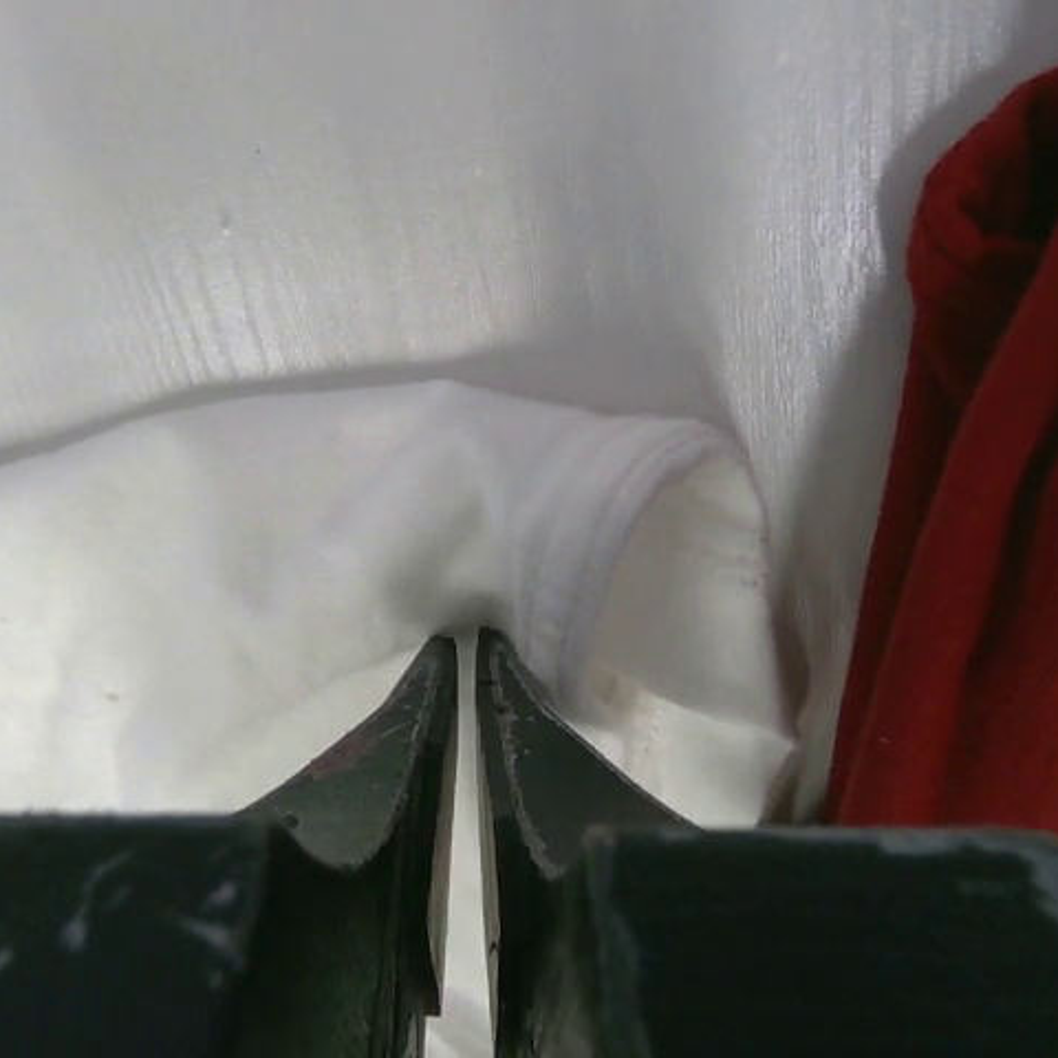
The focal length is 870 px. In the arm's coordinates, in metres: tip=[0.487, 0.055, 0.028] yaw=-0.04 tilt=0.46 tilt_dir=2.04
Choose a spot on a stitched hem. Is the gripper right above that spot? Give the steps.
Stitched hem: at (578, 532)
Where the gripper would land: (467, 653)
Gap right in the image ≈ 0.019 m
Gap up in the image ≈ 0.029 m
Image right, in the arm's axes = (cos(yaw), sin(yaw)) = (cos(-0.04), sin(-0.04)) = (0.999, -0.040)
Image up, in the arm's axes = (-sin(yaw), cos(yaw)) = (0.040, 0.999)
Move = gap right * image right + gap up * image up = 0.019 * (0.999, -0.040) + 0.029 * (0.040, 0.999) = (0.020, 0.028) m
Target = tip + move = (0.487, 0.055) + (0.020, 0.028) = (0.507, 0.083) m
Distance to move = sqrt(0.020^2 + 0.028^2) = 0.034 m
Lined up (within 0.02 m)? 0.034 >= 0.02, so no
